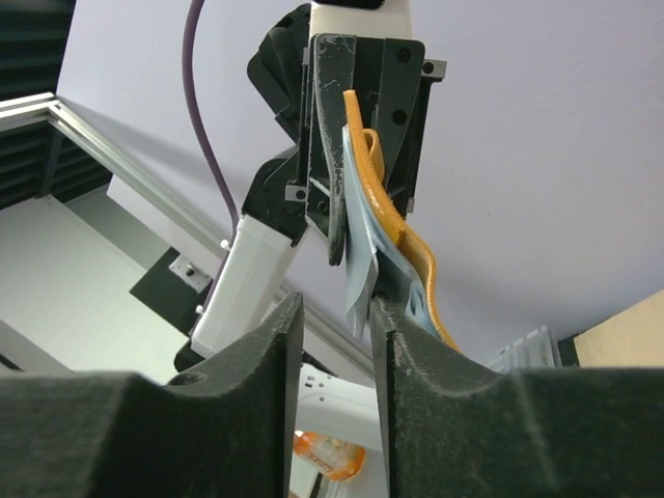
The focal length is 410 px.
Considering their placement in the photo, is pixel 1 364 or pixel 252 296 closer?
pixel 252 296

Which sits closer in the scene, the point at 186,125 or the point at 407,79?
the point at 407,79

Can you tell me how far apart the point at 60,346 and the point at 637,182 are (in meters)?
2.96

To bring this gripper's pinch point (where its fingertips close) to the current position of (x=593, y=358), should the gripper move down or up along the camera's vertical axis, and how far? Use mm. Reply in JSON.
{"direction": "down", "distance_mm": 130}

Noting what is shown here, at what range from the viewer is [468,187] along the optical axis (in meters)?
0.60

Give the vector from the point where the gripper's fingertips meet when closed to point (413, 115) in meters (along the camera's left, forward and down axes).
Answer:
(-0.042, 0.075, -0.093)

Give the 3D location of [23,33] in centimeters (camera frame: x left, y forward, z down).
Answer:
(166.0, 212.1, -116.2)

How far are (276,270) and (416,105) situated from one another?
0.20 metres

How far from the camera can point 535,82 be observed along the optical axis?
50.6 centimetres

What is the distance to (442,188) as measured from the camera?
0.61 m

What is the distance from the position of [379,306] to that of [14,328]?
3032 millimetres

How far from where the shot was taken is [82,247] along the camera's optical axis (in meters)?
2.93

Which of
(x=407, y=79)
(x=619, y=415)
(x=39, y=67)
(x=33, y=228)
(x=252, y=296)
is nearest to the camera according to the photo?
(x=619, y=415)

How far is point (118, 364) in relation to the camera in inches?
101.86

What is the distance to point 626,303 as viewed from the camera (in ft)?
2.00

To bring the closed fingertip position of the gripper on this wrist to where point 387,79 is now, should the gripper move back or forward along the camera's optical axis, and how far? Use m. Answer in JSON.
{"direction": "forward", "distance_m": 0.057}

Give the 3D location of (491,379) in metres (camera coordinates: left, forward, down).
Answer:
(-0.026, 0.070, 0.022)

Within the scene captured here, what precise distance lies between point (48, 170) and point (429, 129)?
3.15 metres

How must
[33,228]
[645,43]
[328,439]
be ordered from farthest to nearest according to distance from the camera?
[33,228] > [328,439] > [645,43]

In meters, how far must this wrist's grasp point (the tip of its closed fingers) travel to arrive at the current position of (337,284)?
0.61

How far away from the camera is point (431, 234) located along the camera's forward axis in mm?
658

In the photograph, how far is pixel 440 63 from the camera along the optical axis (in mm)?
222

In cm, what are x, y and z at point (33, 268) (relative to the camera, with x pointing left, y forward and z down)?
(202.0, 266.2, 9.1)

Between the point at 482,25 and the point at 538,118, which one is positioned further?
the point at 538,118

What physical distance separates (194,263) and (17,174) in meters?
2.37

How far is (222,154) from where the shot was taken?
2.257 ft

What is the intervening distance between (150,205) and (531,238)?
864 mm
